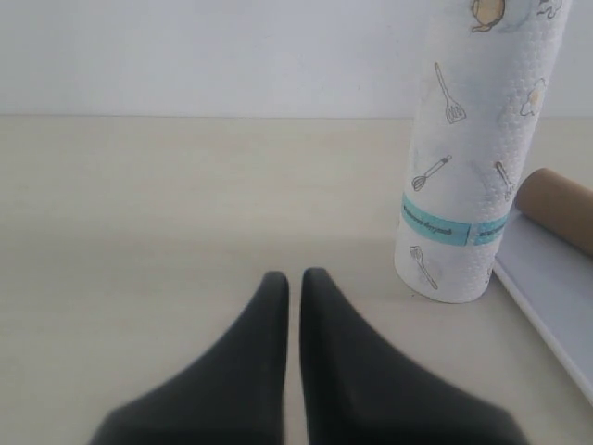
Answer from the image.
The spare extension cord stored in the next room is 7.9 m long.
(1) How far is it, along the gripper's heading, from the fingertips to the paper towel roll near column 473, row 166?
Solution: 190 mm.
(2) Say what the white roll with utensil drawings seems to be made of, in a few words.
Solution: Quilted paper
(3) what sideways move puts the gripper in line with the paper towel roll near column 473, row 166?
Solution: Right: 116 mm.
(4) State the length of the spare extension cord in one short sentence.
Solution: The spare extension cord is 7.9 m long.
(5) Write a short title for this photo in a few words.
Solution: Patterned paper towels on a table
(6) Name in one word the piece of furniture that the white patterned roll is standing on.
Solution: Table
